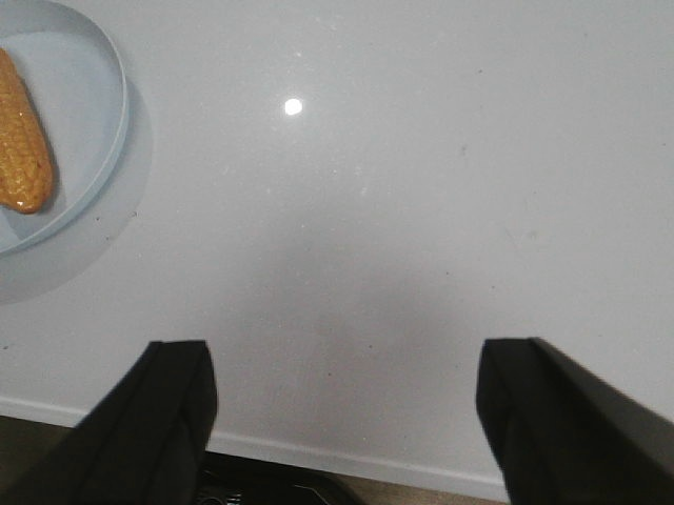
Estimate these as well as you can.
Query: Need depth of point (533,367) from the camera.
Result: 9.4 centimeters.
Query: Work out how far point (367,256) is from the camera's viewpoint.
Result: 29.1 centimeters.
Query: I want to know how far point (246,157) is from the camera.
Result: 31.8 centimeters.
